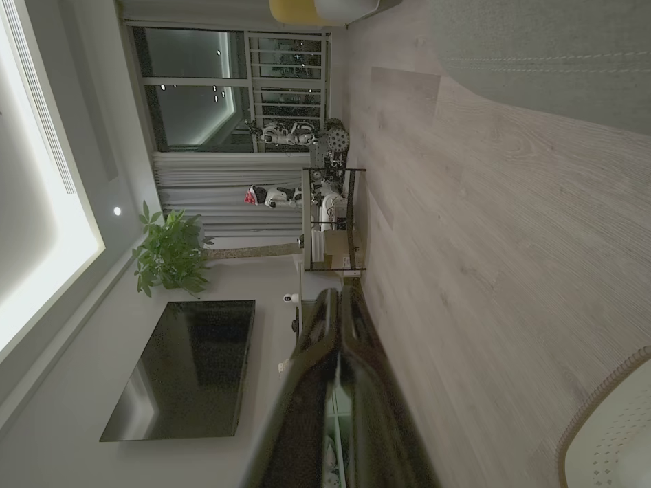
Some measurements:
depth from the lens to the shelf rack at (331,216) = 3.19 m
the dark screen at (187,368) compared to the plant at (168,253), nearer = the dark screen
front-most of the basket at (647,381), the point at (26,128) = the basket at (647,381)
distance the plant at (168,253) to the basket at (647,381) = 3.52 m
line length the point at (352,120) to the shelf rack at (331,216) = 0.89 m
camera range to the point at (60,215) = 3.28 m
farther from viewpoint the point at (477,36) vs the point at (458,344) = the point at (458,344)
